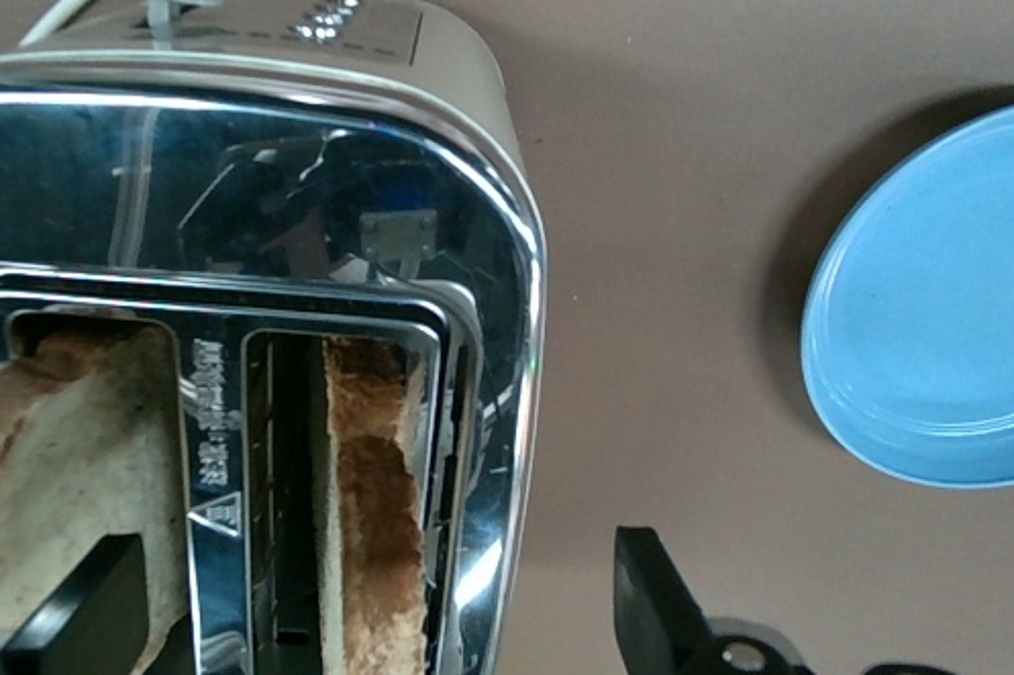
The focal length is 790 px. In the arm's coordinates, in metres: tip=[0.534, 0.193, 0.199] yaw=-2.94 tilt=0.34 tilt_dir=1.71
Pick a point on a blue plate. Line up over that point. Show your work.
Blue plate: at (943, 313)
Going straight down, the gripper lands at: (385, 548)
Gap right in the picture ≈ 0.246 m
Gap up in the picture ≈ -0.063 m, ignoring height (the point only appears above the landing spot because of the viewpoint)
Picture right, in the arm's axes = (cos(yaw), sin(yaw)) = (cos(-2.94), sin(-2.94)) = (-0.980, -0.200)
Picture up, in the arm's axes = (-sin(yaw), cos(yaw)) = (0.200, -0.980)
Move = gap right * picture right + gap up * picture up = 0.246 * (-0.980, -0.200) + (-0.063) * (0.200, -0.980) = (-0.254, 0.013) m
New position = tip + move = (0.534, 0.193) + (-0.254, 0.013) = (0.280, 0.206) m
Length of the move = sqrt((-0.254)^2 + 0.013^2) = 0.254 m
Already lined up (within 0.02 m)? 0.254 >= 0.02, so no
